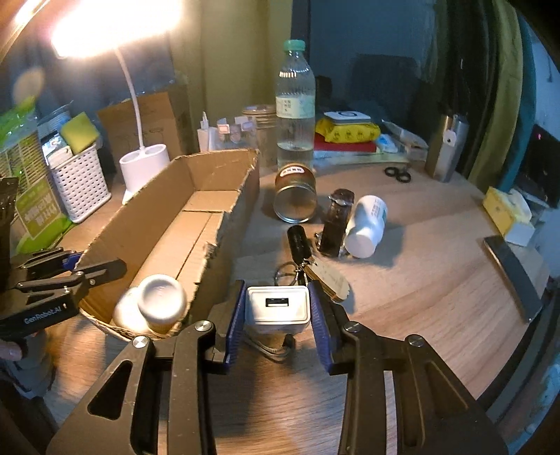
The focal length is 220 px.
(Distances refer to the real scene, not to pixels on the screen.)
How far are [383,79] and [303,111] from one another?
0.55m

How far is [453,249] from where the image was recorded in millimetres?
227

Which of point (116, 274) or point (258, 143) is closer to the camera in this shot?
point (116, 274)

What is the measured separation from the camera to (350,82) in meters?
0.52

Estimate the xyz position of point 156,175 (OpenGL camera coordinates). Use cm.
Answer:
(-15.6, 7.0, -24.5)

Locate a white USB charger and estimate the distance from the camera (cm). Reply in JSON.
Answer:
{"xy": [278, 304], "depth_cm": 10.7}

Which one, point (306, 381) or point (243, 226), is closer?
point (306, 381)

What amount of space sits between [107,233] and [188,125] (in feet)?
1.06

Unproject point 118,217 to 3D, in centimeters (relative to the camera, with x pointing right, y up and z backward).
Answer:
(-16.6, 1.1, -18.2)

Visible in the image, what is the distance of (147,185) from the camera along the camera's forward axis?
0.23m

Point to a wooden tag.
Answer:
(325, 280)

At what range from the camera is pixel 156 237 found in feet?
0.79

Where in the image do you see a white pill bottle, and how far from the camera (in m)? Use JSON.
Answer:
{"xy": [365, 227], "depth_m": 0.208}

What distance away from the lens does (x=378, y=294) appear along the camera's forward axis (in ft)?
0.62

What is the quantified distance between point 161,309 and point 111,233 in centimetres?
13.3

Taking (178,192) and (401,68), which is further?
(401,68)

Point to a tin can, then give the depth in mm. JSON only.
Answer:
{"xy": [295, 196], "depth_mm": 252}

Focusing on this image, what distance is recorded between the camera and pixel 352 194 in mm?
214

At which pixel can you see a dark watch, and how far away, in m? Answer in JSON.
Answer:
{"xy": [337, 224], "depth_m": 0.204}

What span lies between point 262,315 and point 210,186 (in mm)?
264

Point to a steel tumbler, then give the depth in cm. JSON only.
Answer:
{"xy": [448, 150], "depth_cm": 31.5}

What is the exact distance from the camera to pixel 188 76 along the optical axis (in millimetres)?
351

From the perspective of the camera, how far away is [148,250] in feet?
0.74
